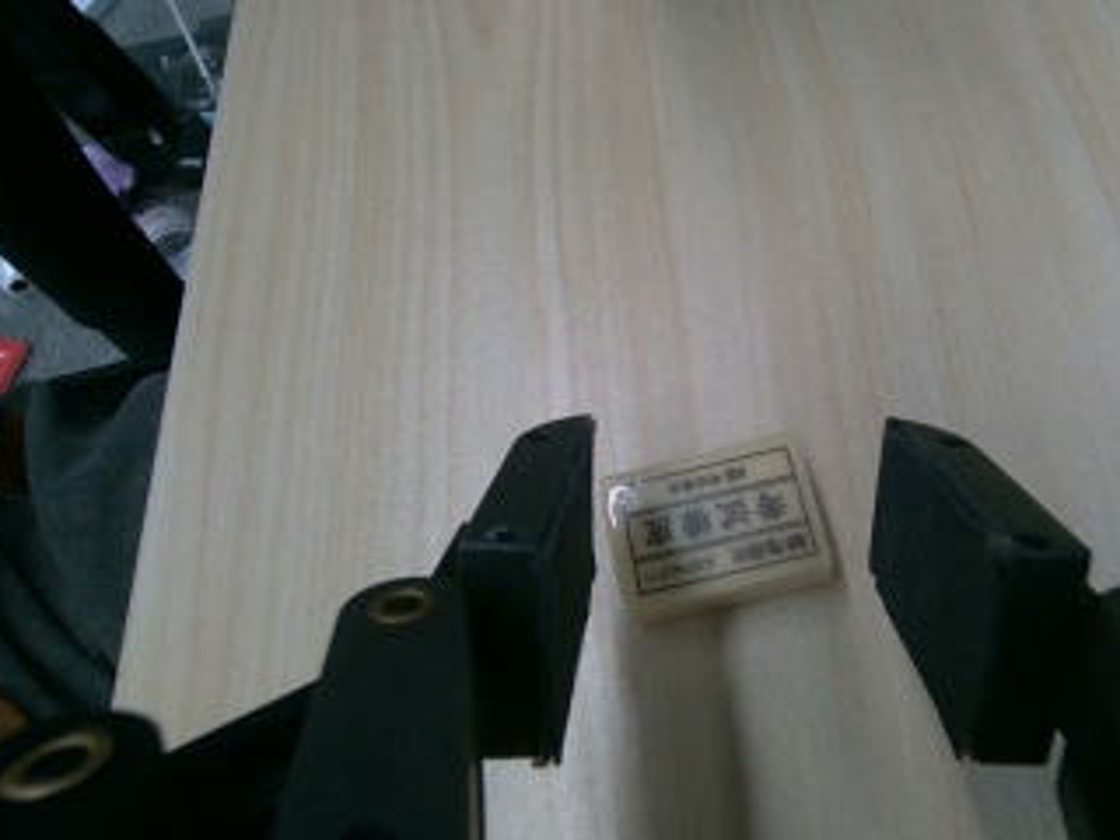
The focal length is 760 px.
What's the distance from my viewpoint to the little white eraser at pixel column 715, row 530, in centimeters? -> 11.6 centimeters.
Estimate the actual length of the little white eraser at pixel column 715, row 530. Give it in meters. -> 0.032 meters.
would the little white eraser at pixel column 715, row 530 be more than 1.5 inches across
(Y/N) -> N.
